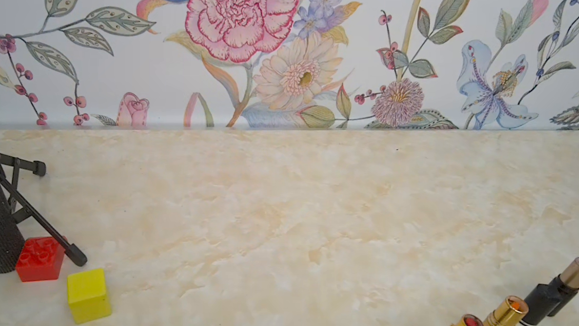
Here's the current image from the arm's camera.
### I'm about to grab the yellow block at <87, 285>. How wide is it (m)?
0.031 m.

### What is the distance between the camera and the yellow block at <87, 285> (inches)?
11.8 in.

